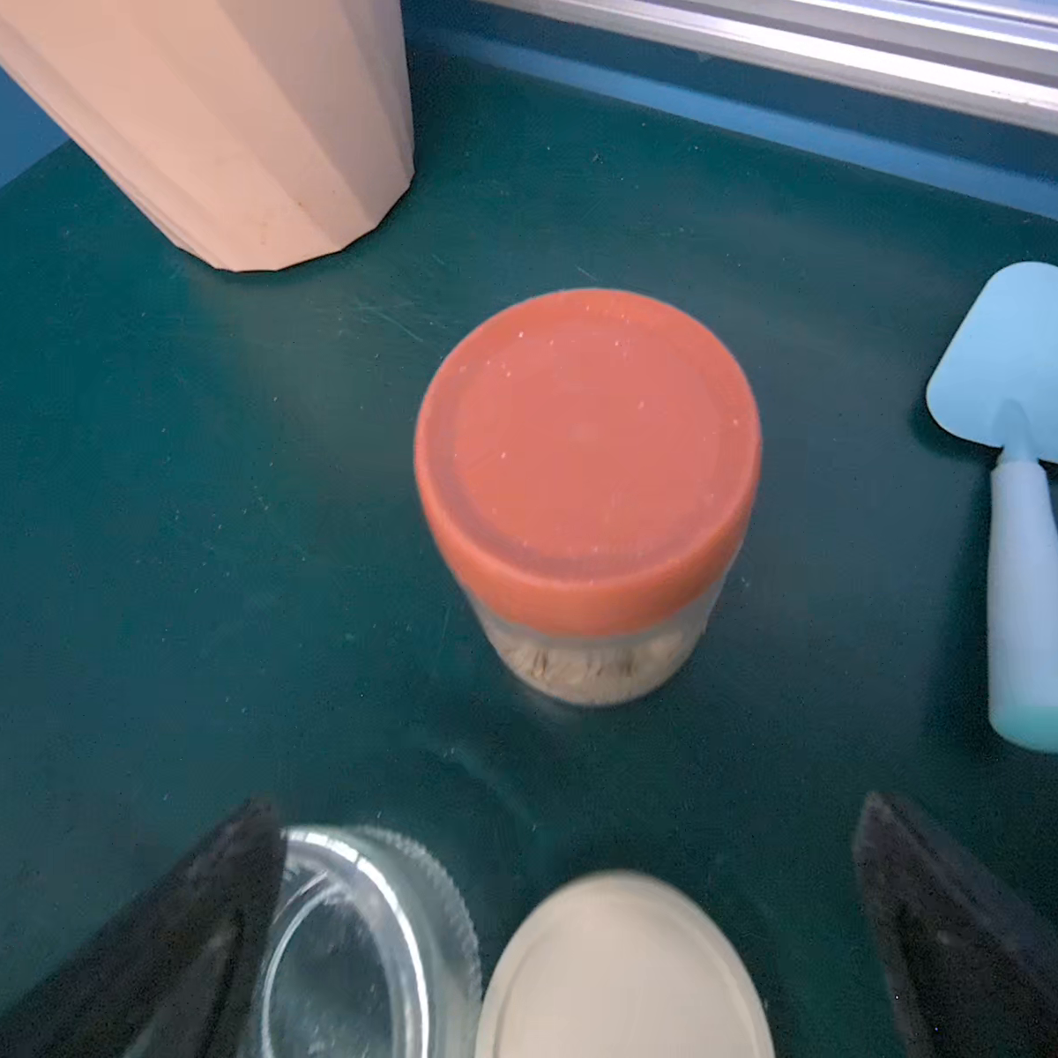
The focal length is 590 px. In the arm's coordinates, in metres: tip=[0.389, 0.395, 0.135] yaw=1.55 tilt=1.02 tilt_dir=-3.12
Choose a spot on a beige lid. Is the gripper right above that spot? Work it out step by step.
Beige lid: at (621, 975)
Spot straight below the gripper: (579, 864)
Offset right in the picture ≈ 0.012 m
Offset up in the picture ≈ -0.026 m
Picture right, in the arm's axes = (cos(yaw), sin(yaw)) = (cos(1.55), sin(1.55)) = (0.021, 1.000)
Picture up, in the arm's axes = (-sin(yaw), cos(yaw)) = (-1.000, 0.021)
Move = offset right × picture right + offset up × picture up = 0.012 × (0.021, 1.000) + (-0.026) × (-1.000, 0.021) = (0.026, 0.011) m
Goal = tip + move = (0.389, 0.395) + (0.026, 0.011) = (0.415, 0.406) m
Length of the move = √(0.026² + 0.011²) = 0.028 m
Lined up (within 0.02 m)? 0.028 ≥ 0.02, so no
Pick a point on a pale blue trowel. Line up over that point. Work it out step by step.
Pale blue trowel: at (1021, 383)
Spot straight below the gripper: (579, 864)
Offset right in the picture ≈ 0.196 m
Offset up in the picture ≈ 0.170 m
Picture right, in the arm's axes = (cos(yaw), sin(yaw)) = (cos(1.55), sin(1.55)) = (0.021, 1.000)
Picture up, in the arm's axes = (-sin(yaw), cos(yaw)) = (-1.000, 0.021)
Move = offset right × picture right + offset up × picture up = 0.196 × (0.021, 1.000) + 0.170 × (-1.000, 0.021) = (-0.166, 0.200) m
Goal = tip + move = (0.389, 0.395) + (-0.166, 0.200) = (0.223, 0.595) m
Length of the move = √((-0.166)² + 0.200²) = 0.260 m
Already lined up (within 0.02 m)? 0.260 ≥ 0.02, so no
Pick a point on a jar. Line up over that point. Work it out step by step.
Jar: at (585, 446)
Spot straight below the gripper: (579, 864)
Offset right in the picture ≈ 0.006 m
Offset up in the picture ≈ 0.071 m
Picture right, in the arm's axes = (cos(yaw), sin(yaw)) = (cos(1.55), sin(1.55)) = (0.021, 1.000)
Picture up, in the arm's axes = (-sin(yaw), cos(yaw)) = (-1.000, 0.021)
Move = offset right × picture right + offset up × picture up = 0.006 × (0.021, 1.000) + 0.071 × (-1.000, 0.021) = (-0.071, 0.007) m
Goal = tip + move = (0.389, 0.395) + (-0.071, 0.007) = (0.318, 0.402) m
Length of the move = √((-0.071)² + 0.007²) = 0.071 m
Already lined up (within 0.02 m)? 0.071 ≥ 0.02, so no
